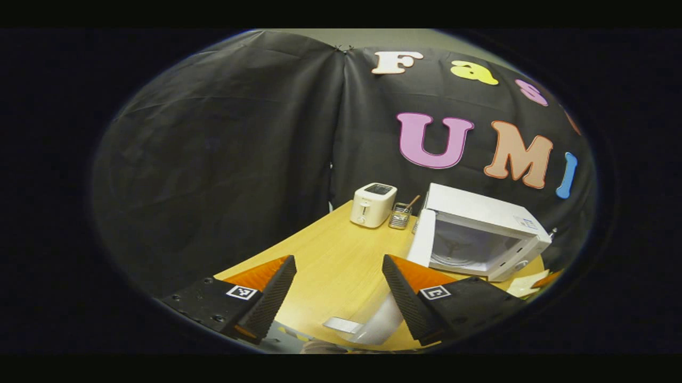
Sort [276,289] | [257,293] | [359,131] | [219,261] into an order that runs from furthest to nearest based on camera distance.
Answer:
[359,131] > [219,261] > [276,289] > [257,293]

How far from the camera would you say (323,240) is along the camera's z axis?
1.798 ft

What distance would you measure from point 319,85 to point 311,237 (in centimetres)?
74.4

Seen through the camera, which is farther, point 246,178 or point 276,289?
point 246,178

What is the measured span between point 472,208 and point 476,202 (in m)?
0.081

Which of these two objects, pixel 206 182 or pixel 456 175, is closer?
pixel 206 182

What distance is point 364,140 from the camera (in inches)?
30.59

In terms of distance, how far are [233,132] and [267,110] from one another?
0.158 metres

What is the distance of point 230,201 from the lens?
51.3cm

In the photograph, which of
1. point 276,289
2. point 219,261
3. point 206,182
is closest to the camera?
point 276,289

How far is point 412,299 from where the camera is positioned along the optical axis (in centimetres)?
7.1

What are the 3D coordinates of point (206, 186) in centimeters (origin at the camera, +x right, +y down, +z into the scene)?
(-43.8, -2.5, 43.1)

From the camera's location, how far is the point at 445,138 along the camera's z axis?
56.2 centimetres

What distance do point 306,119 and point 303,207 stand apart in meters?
0.474

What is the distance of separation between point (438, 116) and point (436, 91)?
0.132 meters

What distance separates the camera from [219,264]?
1.651ft

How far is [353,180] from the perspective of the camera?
2.821 feet

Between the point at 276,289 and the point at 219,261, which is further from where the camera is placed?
the point at 219,261

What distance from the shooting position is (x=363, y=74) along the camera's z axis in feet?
2.194

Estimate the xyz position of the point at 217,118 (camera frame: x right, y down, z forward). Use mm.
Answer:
(-393, -272, 382)

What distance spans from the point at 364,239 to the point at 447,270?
0.308 m

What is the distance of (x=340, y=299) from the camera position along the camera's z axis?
326 millimetres

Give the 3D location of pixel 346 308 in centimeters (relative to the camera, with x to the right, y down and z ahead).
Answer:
(1.3, 29.4, 30.0)
